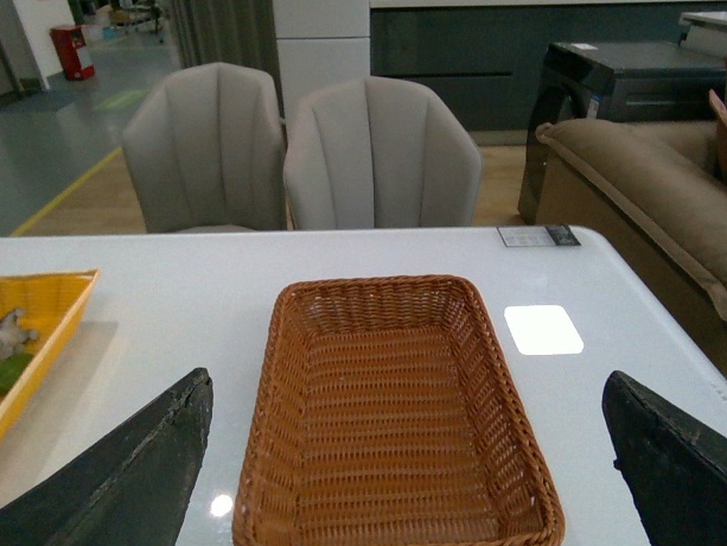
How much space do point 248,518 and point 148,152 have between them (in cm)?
123.4

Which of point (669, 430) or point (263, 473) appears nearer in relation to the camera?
point (669, 430)

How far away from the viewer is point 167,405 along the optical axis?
3.28 inches

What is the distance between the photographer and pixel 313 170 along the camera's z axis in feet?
3.52

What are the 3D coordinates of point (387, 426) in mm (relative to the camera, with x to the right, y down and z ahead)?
(25, 158, 484)

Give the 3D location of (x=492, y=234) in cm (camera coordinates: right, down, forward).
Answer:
(23.7, -7.1, 86.3)

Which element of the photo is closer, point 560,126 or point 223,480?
point 223,480

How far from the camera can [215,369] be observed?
1.879ft

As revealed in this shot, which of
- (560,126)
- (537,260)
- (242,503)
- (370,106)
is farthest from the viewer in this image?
(560,126)

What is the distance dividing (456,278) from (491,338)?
0.12 metres

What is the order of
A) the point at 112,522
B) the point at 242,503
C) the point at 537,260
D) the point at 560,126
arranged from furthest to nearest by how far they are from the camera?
the point at 560,126 > the point at 537,260 > the point at 242,503 > the point at 112,522

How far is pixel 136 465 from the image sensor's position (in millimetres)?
71

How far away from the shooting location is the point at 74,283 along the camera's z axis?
0.64 meters

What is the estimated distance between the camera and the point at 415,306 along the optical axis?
601mm

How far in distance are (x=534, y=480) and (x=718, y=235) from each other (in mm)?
874

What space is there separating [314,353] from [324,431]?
0.12 m

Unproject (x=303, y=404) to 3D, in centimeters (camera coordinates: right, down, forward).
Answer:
(-6.5, 14.0, 50.4)

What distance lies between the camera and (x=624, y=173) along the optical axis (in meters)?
1.26

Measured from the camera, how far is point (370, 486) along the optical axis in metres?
0.43

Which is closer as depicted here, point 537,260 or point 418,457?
point 418,457

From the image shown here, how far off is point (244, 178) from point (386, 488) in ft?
3.67

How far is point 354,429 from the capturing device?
48.3cm

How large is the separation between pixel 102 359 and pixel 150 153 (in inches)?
36.00
